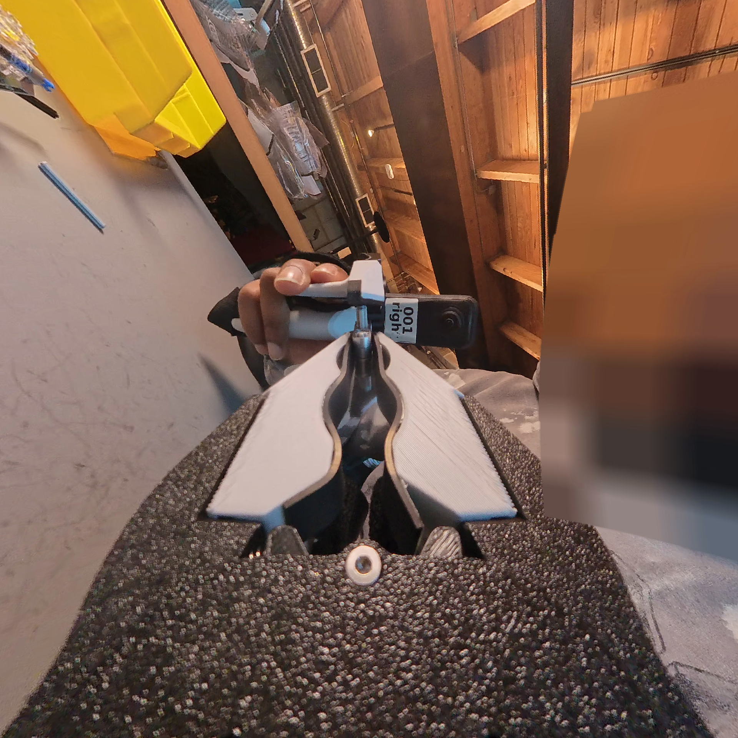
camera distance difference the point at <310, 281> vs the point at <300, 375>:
7.0 centimeters.
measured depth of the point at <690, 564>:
20.6 centimeters.
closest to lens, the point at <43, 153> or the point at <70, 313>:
The point at <70, 313>.
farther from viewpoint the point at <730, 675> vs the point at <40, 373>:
The point at <730, 675>.
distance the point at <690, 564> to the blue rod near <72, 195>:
46.5 centimeters.
